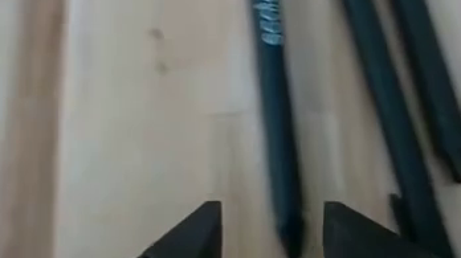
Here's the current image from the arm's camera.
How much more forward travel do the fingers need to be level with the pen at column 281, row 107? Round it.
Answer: 0.03 metres
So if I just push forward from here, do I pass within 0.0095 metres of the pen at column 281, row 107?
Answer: No
